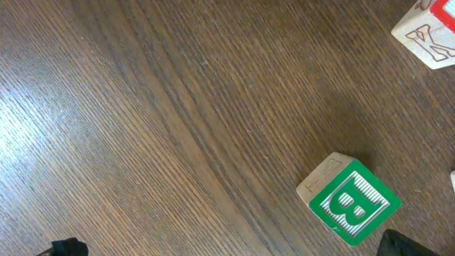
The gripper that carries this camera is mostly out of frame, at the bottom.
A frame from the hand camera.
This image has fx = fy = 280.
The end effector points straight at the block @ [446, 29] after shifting 11.8 cm to the right and 6.8 cm up.
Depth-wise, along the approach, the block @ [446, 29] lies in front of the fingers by 8.9 cm.
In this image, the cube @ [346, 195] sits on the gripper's right.
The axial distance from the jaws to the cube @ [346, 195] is 6.0 cm.
